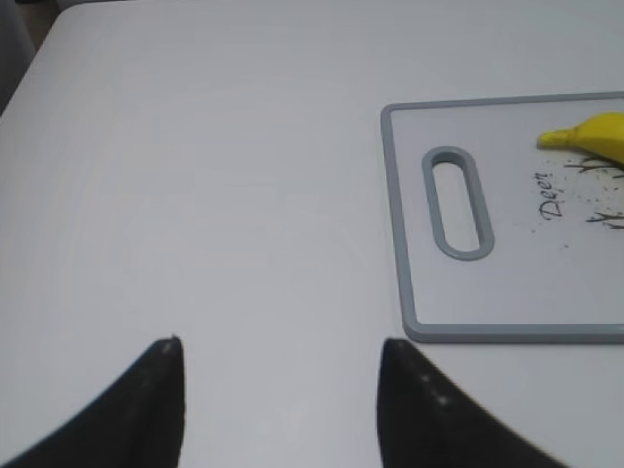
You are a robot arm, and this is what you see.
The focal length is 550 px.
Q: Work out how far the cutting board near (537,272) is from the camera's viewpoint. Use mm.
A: Around 375 millimetres
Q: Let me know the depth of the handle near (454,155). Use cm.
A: Around 45.1 centimetres
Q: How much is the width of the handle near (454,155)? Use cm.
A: Around 4.1 centimetres
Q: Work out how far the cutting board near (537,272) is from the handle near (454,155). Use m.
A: Around 0.121 metres
